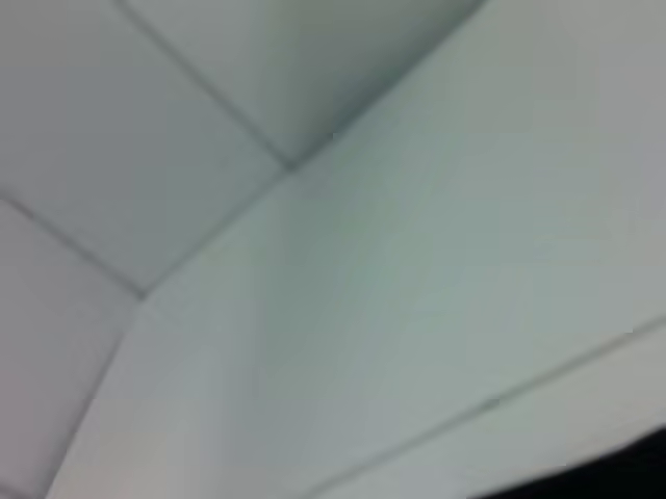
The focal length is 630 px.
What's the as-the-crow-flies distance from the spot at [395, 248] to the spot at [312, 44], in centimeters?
41.7 centimeters
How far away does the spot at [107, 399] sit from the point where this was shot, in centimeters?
91.0 centimeters
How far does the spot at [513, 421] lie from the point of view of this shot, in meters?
0.336 meters
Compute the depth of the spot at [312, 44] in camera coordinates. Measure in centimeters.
85.0 centimeters
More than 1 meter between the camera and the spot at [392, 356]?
No
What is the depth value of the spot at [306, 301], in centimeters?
62.0 centimeters
